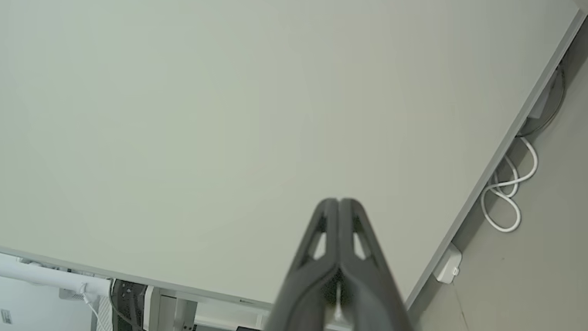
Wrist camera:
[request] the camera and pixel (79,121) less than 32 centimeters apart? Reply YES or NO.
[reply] NO
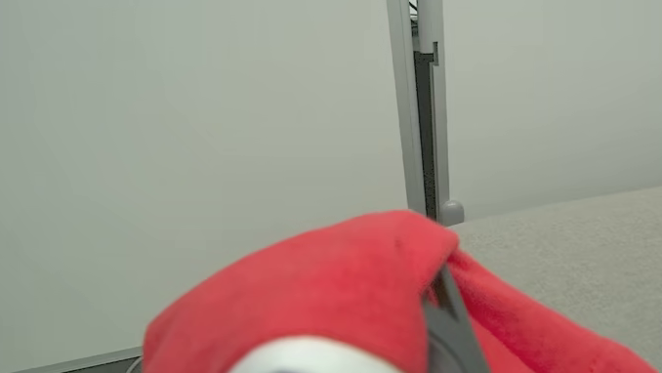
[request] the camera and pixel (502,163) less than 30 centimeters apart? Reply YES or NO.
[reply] NO
